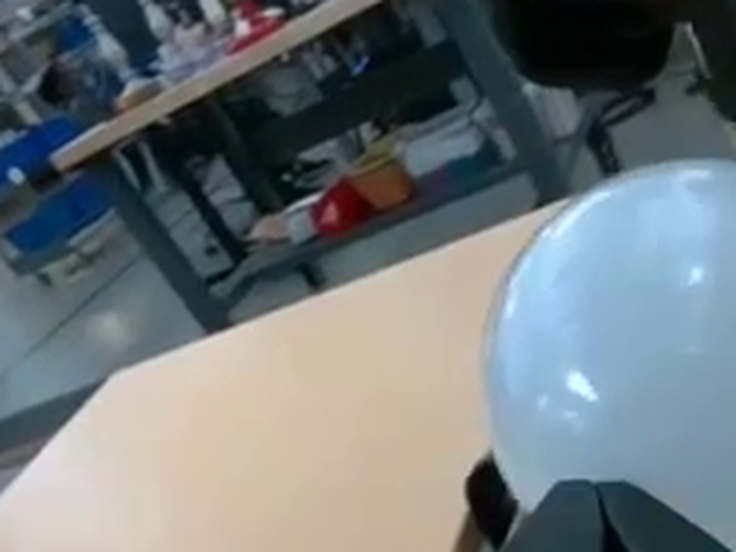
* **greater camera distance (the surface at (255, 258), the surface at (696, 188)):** The surface at (255, 258)
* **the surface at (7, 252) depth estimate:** 5894mm
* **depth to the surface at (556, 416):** 121mm
